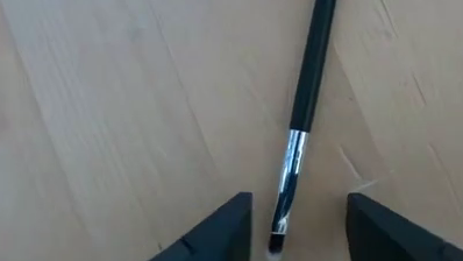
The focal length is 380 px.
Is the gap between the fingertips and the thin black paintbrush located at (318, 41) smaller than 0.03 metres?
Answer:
No.
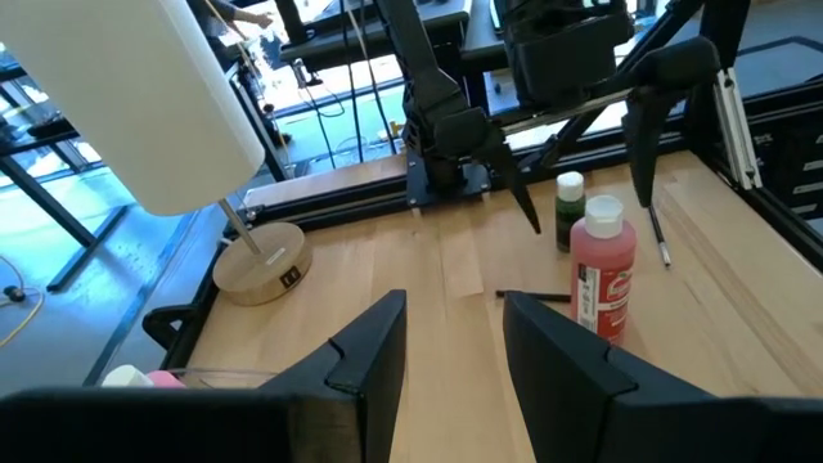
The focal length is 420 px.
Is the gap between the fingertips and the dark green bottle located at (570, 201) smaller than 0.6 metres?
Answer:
Yes.
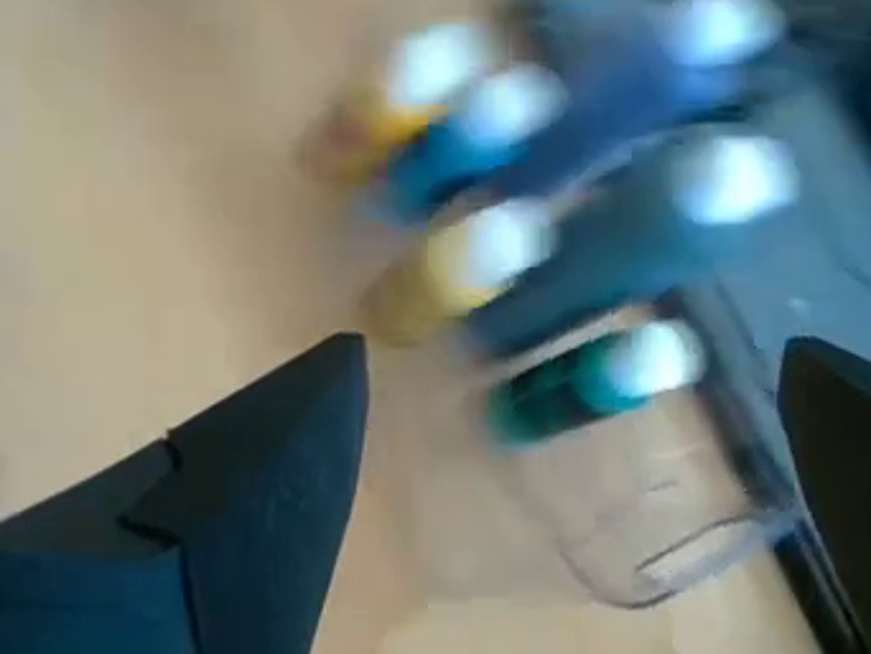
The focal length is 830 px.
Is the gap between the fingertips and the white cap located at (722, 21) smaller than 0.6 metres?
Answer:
Yes.
